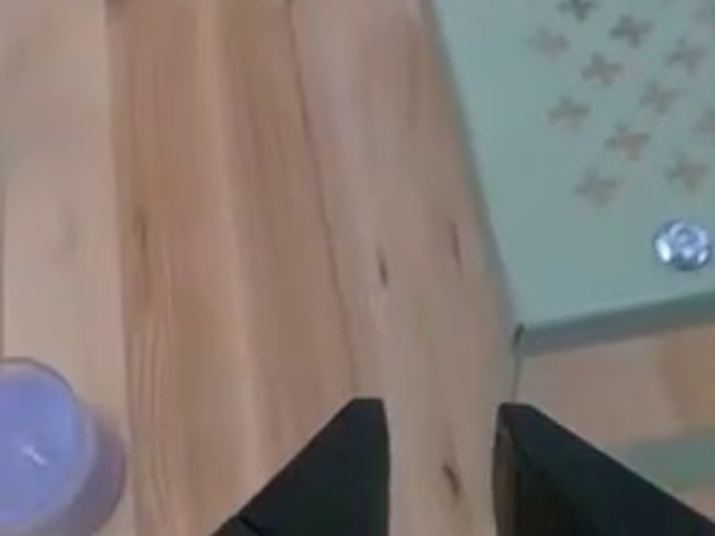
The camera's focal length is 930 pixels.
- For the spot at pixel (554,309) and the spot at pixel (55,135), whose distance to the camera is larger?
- The spot at pixel (55,135) is further.
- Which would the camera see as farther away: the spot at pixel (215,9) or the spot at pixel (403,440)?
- The spot at pixel (215,9) is more distant.
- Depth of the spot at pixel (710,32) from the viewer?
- About 168 mm from the camera.
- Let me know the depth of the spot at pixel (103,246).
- 335 mm or so.
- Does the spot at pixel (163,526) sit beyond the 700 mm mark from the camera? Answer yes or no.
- no
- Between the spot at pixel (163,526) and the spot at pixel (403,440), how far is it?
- Close to 80 mm.
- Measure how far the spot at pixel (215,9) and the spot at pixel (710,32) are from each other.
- Roughly 252 mm in a straight line.
